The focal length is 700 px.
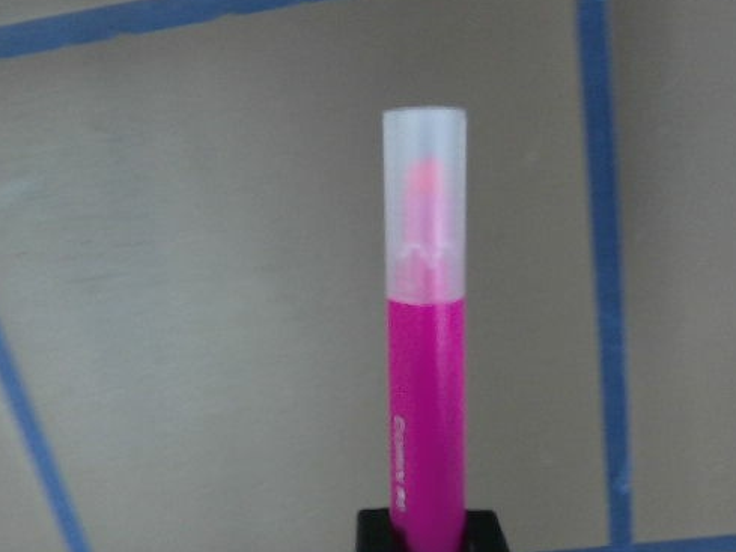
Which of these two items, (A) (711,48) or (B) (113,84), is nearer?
(A) (711,48)

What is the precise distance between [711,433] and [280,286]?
182mm

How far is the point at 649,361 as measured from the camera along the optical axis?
27.0 centimetres

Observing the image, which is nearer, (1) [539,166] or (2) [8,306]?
(1) [539,166]

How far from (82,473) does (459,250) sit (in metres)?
0.249

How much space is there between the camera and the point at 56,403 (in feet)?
0.987

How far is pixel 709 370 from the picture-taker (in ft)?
0.883

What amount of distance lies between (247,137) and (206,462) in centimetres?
14.4

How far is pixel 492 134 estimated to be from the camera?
0.245m

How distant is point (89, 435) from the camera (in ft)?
1.002

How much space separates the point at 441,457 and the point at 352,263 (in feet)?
0.453

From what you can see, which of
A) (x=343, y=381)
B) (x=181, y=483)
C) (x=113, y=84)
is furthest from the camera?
(x=181, y=483)

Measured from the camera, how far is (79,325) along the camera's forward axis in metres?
0.286

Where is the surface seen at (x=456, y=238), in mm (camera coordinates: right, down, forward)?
(17, -7, 134)

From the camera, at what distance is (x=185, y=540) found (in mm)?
322

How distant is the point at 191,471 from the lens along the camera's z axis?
1.009ft

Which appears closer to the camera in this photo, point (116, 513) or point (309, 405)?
point (309, 405)

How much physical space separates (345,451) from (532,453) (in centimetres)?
7.9

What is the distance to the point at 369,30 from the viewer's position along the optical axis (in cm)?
23.7

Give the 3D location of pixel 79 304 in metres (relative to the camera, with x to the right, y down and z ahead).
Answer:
(-0.116, 0.012, 0.283)

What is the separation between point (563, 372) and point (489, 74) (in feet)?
0.387

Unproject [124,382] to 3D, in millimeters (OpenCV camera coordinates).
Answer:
(-103, 45, 294)

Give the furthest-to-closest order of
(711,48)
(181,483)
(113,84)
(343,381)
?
(181,483), (343,381), (113,84), (711,48)
